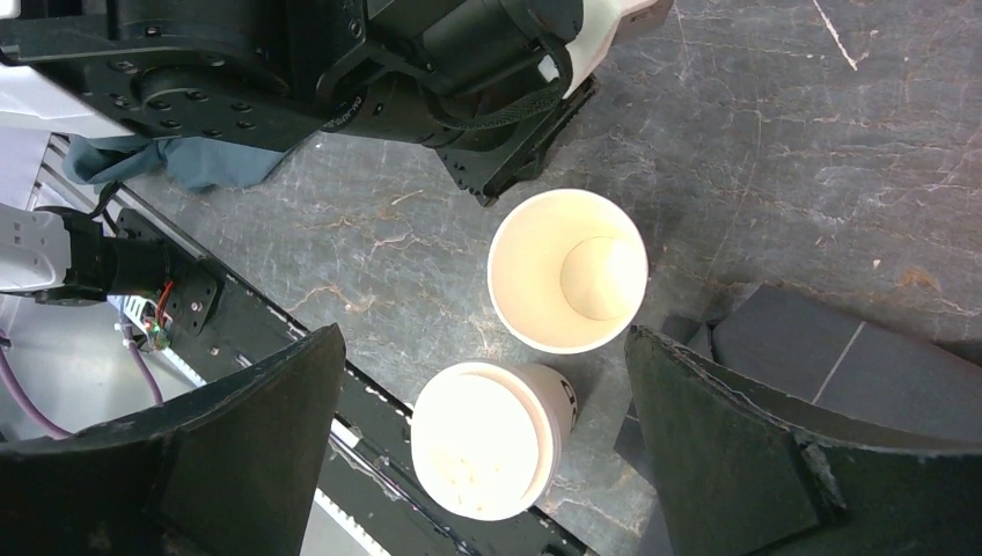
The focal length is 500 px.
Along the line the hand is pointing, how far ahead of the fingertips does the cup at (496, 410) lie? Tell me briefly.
That'd be 0.035 m.

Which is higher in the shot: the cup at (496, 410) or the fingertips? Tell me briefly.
The fingertips are higher in the shot.

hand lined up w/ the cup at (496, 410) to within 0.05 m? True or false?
false

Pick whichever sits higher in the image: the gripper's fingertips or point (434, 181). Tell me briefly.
In the image, point (434, 181) appears higher than the gripper's fingertips.

